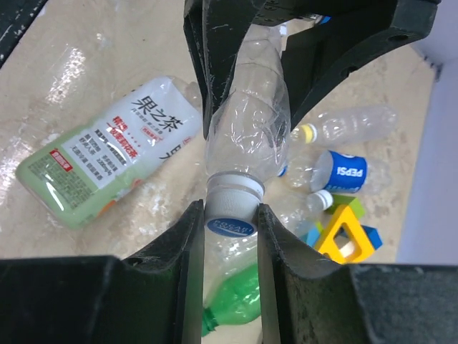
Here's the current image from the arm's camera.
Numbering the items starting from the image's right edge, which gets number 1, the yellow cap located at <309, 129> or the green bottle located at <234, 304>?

The yellow cap

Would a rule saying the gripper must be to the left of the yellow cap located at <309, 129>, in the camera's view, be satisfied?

Yes

